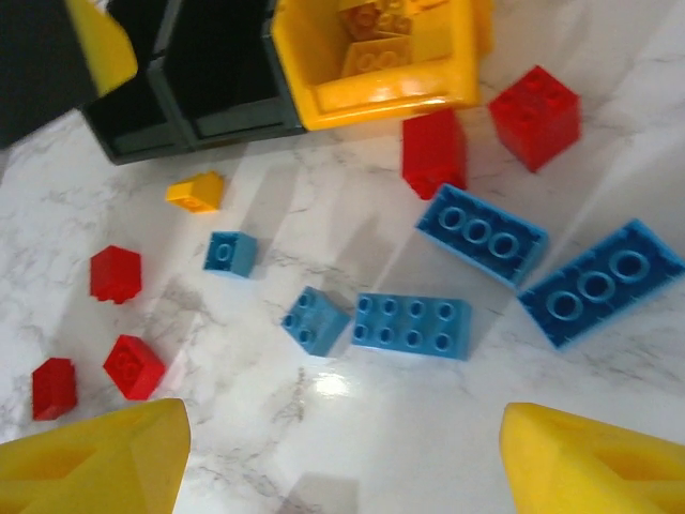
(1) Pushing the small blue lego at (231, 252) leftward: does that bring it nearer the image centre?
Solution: no
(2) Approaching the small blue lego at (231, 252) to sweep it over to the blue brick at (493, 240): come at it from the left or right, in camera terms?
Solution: left
